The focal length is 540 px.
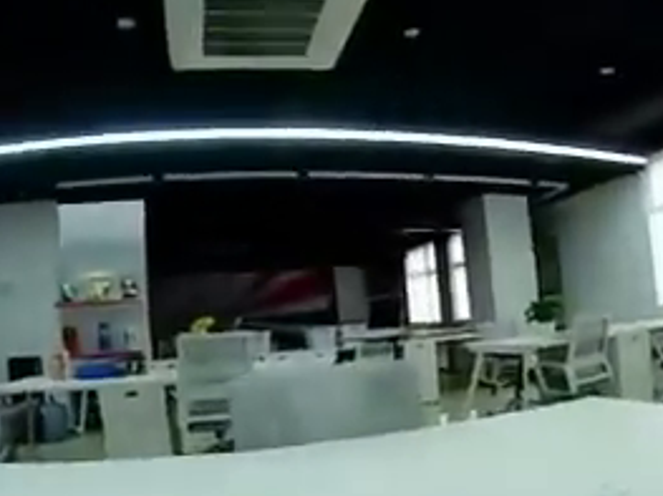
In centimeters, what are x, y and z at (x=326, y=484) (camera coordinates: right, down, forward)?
(-0.9, 35.5, 74.7)

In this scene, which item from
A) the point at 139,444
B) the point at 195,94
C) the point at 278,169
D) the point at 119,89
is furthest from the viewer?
the point at 278,169

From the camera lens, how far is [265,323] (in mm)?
5116

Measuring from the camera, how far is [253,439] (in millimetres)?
1090

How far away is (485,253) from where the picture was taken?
18.610 ft

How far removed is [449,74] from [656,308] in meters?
3.635

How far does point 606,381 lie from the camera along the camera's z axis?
3.667 m

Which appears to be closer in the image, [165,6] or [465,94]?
[165,6]

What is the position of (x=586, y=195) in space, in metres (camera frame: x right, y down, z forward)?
(3.152, -0.706, 6.093)

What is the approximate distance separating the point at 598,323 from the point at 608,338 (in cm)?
25.8

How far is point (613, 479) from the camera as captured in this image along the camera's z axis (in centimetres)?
59.7

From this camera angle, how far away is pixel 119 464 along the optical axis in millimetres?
893

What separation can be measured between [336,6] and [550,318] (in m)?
3.605

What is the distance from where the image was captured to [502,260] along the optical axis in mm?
5652

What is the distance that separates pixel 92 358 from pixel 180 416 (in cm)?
107.8

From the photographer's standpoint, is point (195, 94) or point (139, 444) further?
point (195, 94)

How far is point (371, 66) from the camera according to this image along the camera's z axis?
3280mm

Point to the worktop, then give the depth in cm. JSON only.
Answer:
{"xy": [507, 492], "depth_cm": 62.5}
